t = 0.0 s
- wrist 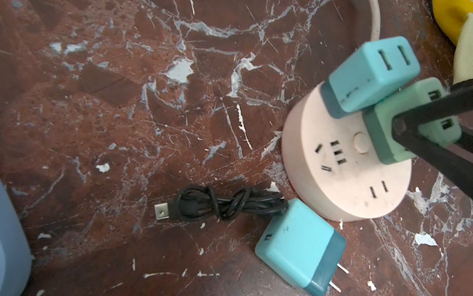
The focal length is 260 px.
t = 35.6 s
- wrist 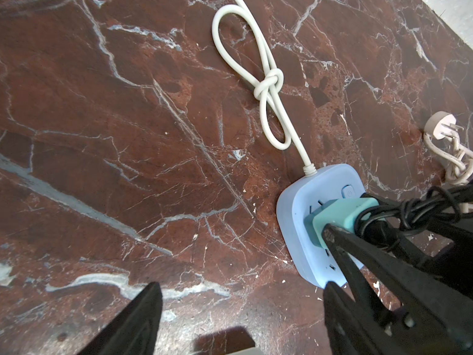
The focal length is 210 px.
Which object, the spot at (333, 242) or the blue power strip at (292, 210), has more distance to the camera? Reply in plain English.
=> Given the spot at (333, 242) and the blue power strip at (292, 210), the farther one from the lens is the blue power strip at (292, 210).
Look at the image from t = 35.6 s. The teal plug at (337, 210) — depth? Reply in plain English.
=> The teal plug at (337, 210) has a depth from the camera of 15.8cm.
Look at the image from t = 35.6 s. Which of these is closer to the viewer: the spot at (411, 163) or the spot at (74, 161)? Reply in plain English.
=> Depth-wise, of the spot at (411, 163) and the spot at (74, 161), the nearer is the spot at (74, 161).
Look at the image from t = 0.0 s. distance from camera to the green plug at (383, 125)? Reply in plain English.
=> The green plug at (383, 125) has a depth from the camera of 17.3cm.
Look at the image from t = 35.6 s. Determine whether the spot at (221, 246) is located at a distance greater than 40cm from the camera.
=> no
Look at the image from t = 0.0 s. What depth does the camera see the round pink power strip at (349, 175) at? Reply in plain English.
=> Measured from the camera, the round pink power strip at (349, 175) is 17.6cm away.
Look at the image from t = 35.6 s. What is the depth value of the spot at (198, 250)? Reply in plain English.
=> The distance between the lens and the spot at (198, 250) is 17.3cm.
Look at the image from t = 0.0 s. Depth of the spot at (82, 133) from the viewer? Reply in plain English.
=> From where the picture was taken, the spot at (82, 133) is about 15.8cm away.
